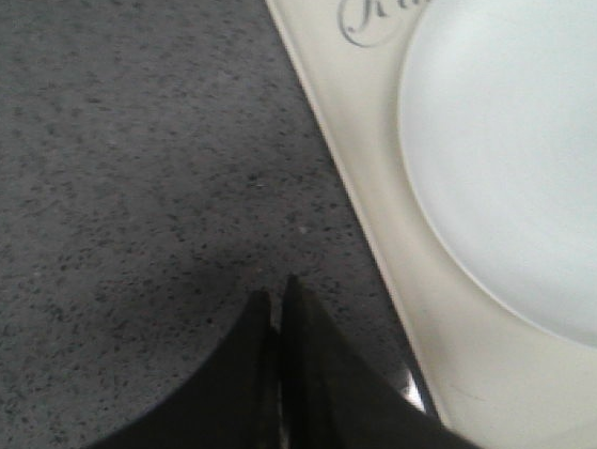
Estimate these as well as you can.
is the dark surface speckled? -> yes, it has lots of small lighter specks
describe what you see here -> a round white dish, partly out of frame, sits on a cream-coloured flat piece with some dark decorative lettering near the top. it's on a dark grey speckled surface that fills the left side. a blurry black shape, probably part of the gripper, pokes in at the bottom.
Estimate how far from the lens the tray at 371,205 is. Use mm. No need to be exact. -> 229 mm
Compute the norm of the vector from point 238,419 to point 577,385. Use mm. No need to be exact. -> 197 mm
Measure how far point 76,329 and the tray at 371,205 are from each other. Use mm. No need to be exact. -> 137 mm
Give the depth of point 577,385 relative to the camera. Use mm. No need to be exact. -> 219 mm
